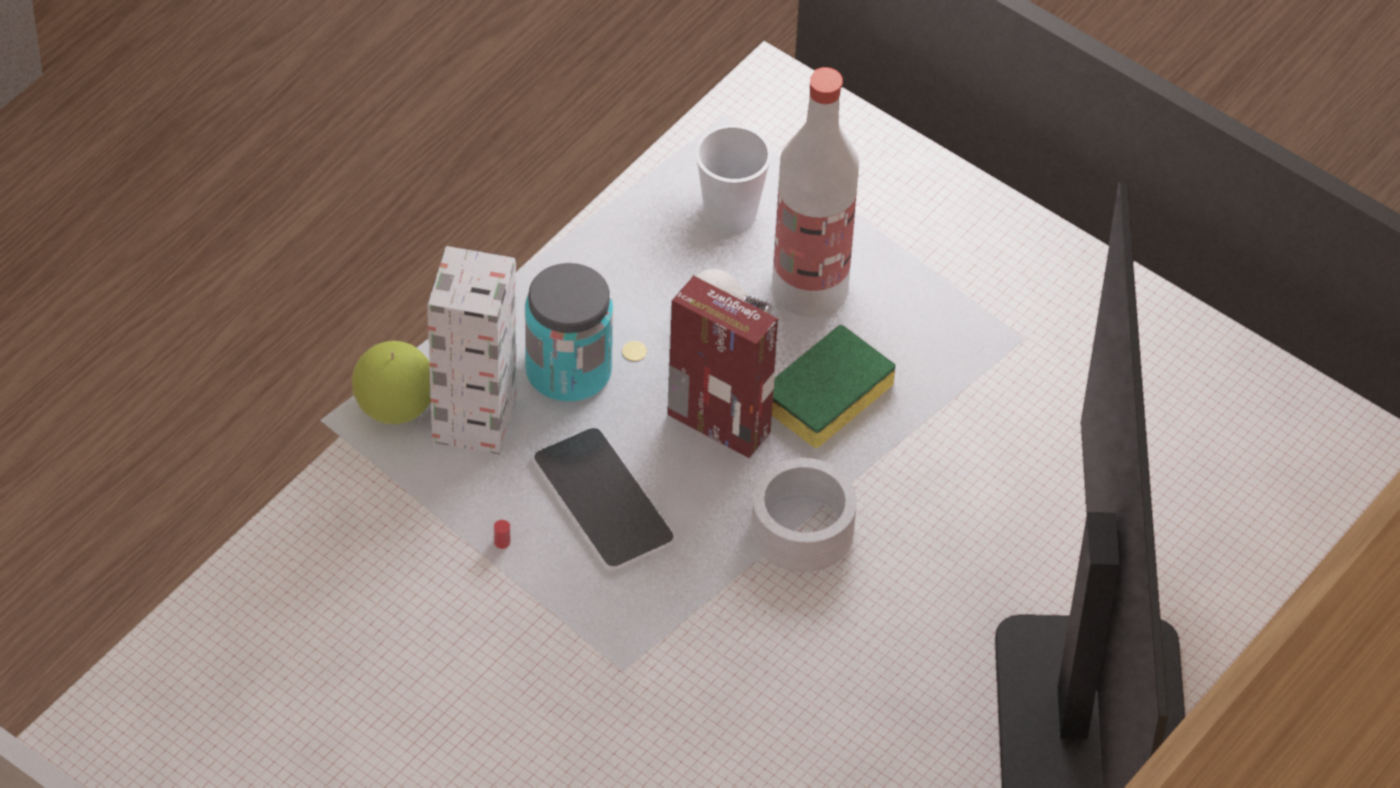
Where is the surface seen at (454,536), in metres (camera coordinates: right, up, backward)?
(-0.229, -0.133, -3.964)

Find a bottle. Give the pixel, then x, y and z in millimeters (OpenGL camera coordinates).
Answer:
(816, 207), at (110, 176, -4007)

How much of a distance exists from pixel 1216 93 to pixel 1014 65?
1362mm

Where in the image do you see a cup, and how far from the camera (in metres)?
(732, 176), 4.209 metres

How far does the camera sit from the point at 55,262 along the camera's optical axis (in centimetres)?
532.2

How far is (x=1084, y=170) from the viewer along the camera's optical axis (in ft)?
14.028

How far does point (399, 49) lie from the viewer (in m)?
5.560

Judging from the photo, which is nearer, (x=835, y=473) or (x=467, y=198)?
(x=835, y=473)

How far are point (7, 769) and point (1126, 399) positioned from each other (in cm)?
98.8

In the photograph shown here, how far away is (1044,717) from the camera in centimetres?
384.5

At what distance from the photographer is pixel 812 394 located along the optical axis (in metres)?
4.040

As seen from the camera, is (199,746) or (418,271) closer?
(199,746)

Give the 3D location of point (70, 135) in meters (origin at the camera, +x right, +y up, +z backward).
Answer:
(-0.808, 0.332, -5.453)

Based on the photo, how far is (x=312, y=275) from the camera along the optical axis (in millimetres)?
5321

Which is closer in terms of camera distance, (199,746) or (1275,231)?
(199,746)

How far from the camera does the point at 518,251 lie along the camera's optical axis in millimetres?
5354

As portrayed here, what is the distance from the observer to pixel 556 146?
546.4cm

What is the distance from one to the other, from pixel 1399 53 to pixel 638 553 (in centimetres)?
201.6

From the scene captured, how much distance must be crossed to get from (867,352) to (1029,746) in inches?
17.92
